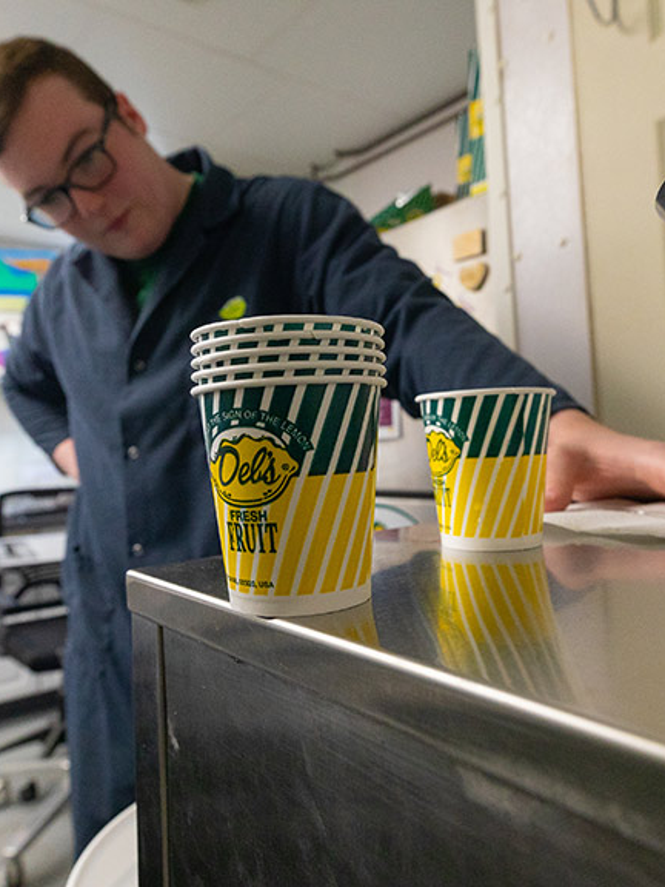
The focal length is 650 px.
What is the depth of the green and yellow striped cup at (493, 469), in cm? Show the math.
Edges: (486, 388), (486, 552)
Physical span ≈ 11.7 cm
Span in pixels = 552 - 388 = 164 px
Distance from the camera = focal length * physical span / span in pixels = 650 * 11.7 / 164 = 46.4 cm
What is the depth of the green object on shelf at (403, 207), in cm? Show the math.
Edges: (370, 221), (437, 194)
Physical span ≈ 18.4 cm
Span in pixels = sqrt((437 - 370)^2 + (221 - 194)^2) = 72 px
Distance from the camera = focal length * physical span / span in pixels = 650 * 18.4 / 72 = 166.1 cm
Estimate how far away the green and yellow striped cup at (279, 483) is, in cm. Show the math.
Edges: (288, 378), (287, 618)
Physical span ≈ 11.8 cm
Span in pixels = sqrt((288 - 287)^2 + (618 - 378)^2) = 240 px
Distance from the camera = focal length * physical span / span in pixels = 650 * 11.8 / 240 = 32.0 cm
